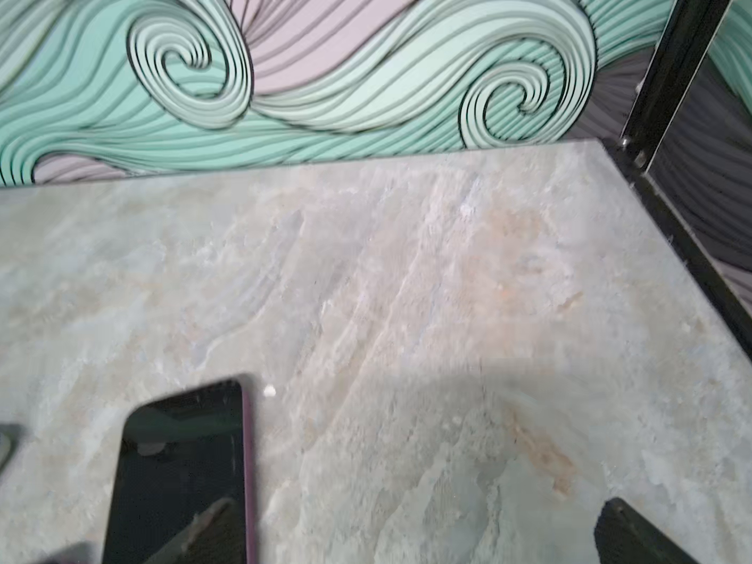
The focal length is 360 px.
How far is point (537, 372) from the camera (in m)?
0.23
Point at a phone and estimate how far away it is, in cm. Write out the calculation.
Position in the image: (183, 480)
Endpoints: (110, 512), (253, 508)
Size in the image = √((253 - 110)² + (512 - 508)²) = 143 px
True size ≈ 7.7 cm
Depth = focal length · true size / size in the image = 360 · 7.7 / 143 = 19.4 cm
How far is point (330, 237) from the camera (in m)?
0.32
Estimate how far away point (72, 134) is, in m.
0.39
